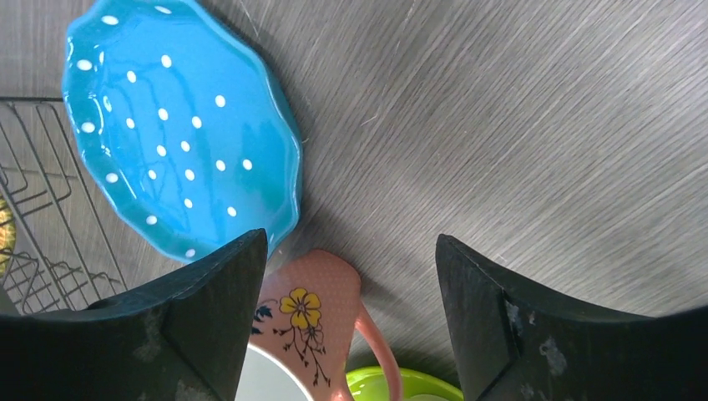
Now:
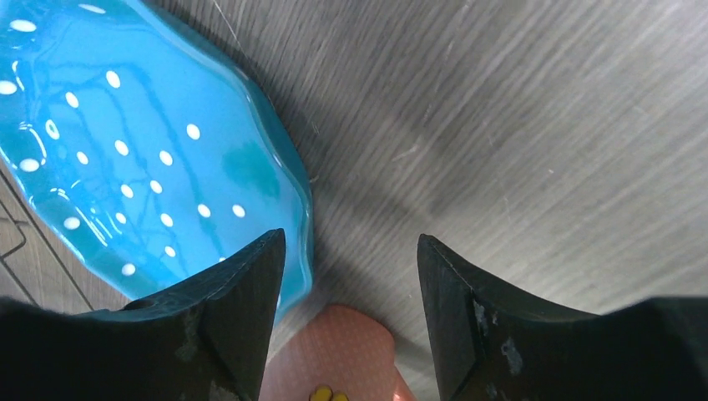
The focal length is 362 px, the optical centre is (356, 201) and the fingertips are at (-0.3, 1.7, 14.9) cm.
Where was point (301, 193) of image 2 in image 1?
[296, 150]
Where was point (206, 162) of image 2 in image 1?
[227, 126]
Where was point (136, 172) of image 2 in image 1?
[171, 134]
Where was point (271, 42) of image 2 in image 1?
[282, 39]
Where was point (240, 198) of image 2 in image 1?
[250, 155]
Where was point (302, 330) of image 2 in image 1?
[285, 267]
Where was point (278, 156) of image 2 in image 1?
[282, 123]
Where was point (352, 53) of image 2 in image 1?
[335, 47]
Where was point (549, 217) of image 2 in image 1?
[467, 167]
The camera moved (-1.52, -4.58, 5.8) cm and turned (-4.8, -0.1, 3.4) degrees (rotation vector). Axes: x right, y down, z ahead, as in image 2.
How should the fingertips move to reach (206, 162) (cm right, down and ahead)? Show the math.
Match in image 1: (227, 126)
Lens distortion: small
Without the rotation = (227, 126) rotated by (4.8, 0.1, -3.4) degrees = (220, 102)
Shift in y = 102 - 162 = -60 px
Pixels from centre = 102 - 201 = -99 px
Depth = (focal length * move down - pixels from centre * move ahead) / shift = (362 * (-4.58) - (-99) * 5.8) / (-60) = (-1657.96 - (-574.2)) / (-60) = -1083.76 / (-60) = 18.1 cm
Right of the camera = (x - centre x) * depth / focal length = (206 - 356) * 18.1 / 362 = -7.5 cm
Down from the camera = (y - centre y) * depth / focal length = (162 - 201) * 18.1 / 362 = -2.0 cm
Offset = (right, down, depth) - fingertips = (-7.5, -2.0, 18.1) - (-0.3, 1.7, 14.9) = (-7.2, -3.7, 3.2) cm
If I closed now, would that point be between the fingertips? no
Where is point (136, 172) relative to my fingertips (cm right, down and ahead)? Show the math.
Match in image 1: (171, 134)
Lens distortion: small
Without the rotation = (171, 134) rotated by (4.8, 0.1, -3.4) degrees = (164, 114)
Shift in y = 114 - 172 = -58 px
Pixels from centre = 114 - 201 = -87 px
Depth = (focal length * move down - pixels from centre * move ahead) / shift = (362 * (-4.58) - (-87) * 5.8) / (-58) = (-1657.96 - (-504.6)) / (-58) = -1153.36 / (-58) = 19.9 cm
Right of the camera = (x - centre x) * depth / focal length = (136 - 356) * 19.9 / 362 = -12.1 cm
Down from the camera = (y - centre y) * depth / focal length = (172 - 201) * 19.9 / 362 = -1.6 cm
Offset = (right, down, depth) - fingertips = (-12.1, -1.6, 19.9) - (-0.3, 1.7, 14.9) = (-11.8, -3.3, 5.0) cm
If I closed now, would that point be between the fingertips? no
